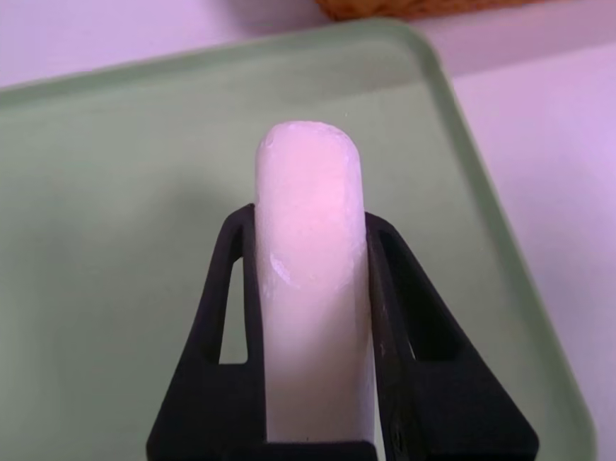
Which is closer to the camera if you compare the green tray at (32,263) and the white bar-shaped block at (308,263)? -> The closer one is the white bar-shaped block.
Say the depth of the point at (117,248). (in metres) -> 0.23 m from the camera.
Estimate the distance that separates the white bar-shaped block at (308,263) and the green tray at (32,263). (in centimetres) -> roughly 16 cm
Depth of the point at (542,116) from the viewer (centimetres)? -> Estimated at 28 cm.
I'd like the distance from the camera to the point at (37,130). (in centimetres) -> Approximately 24 cm.
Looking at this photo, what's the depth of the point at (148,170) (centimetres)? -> 24 cm.
